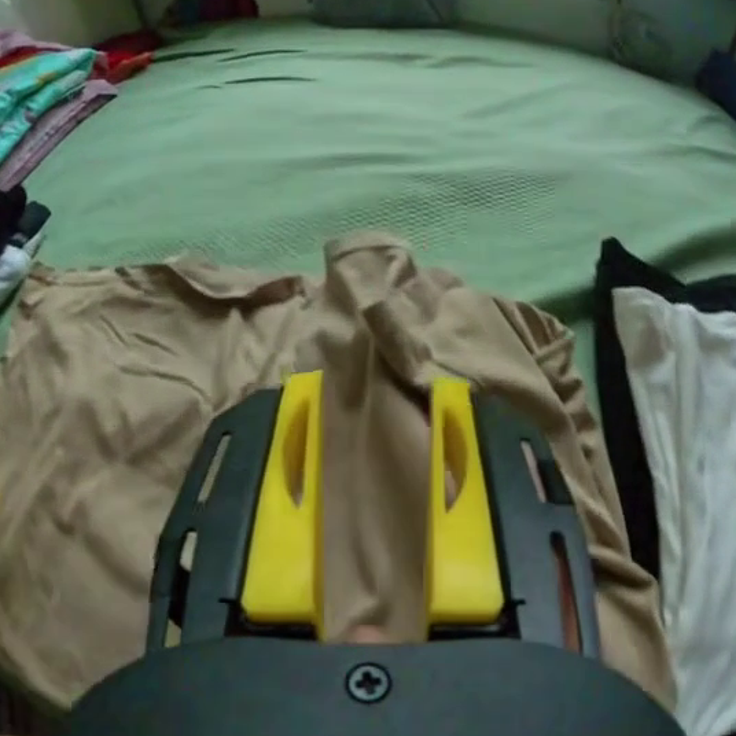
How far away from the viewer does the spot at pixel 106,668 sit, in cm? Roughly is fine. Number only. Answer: 18
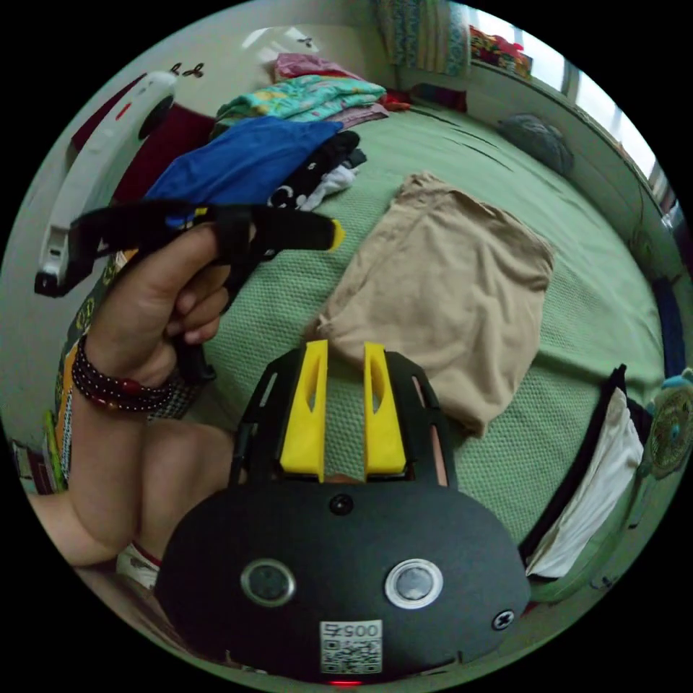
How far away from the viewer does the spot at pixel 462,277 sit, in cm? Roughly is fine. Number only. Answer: 24
